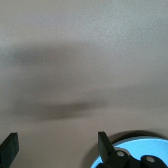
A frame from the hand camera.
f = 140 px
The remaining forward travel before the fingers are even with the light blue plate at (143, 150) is 7 cm.
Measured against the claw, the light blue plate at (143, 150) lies right.
